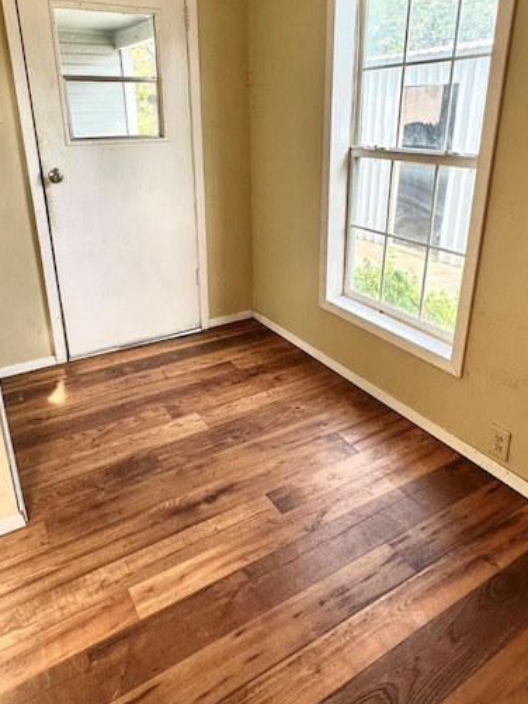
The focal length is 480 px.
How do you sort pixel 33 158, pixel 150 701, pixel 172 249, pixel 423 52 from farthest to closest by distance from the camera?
pixel 172 249 → pixel 33 158 → pixel 423 52 → pixel 150 701

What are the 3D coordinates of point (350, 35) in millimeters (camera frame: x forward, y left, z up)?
(2089, -410, 1505)

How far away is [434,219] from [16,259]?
2.07m

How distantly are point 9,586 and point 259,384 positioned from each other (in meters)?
1.40

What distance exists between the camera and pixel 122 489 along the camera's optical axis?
193 centimetres

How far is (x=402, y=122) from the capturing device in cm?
204

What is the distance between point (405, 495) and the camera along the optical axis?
6.33 ft

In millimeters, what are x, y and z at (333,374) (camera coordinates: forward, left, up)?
(2713, -374, -97)

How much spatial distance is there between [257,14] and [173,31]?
520mm

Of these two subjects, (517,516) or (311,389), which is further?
(311,389)

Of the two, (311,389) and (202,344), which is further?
(202,344)

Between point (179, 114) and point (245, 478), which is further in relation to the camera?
point (179, 114)

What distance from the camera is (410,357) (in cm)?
223

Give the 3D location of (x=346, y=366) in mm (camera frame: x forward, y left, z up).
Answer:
(2649, -433, -50)

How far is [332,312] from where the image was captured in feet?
8.60

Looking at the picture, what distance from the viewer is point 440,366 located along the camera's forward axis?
2.09m

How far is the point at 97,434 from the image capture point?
2214 millimetres

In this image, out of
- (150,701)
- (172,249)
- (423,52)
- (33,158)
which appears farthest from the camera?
(172,249)

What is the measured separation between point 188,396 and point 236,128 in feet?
5.44

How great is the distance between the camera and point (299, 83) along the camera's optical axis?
7.75 ft

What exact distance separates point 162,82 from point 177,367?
1.61 meters

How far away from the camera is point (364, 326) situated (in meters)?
2.42

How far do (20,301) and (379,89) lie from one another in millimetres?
2138
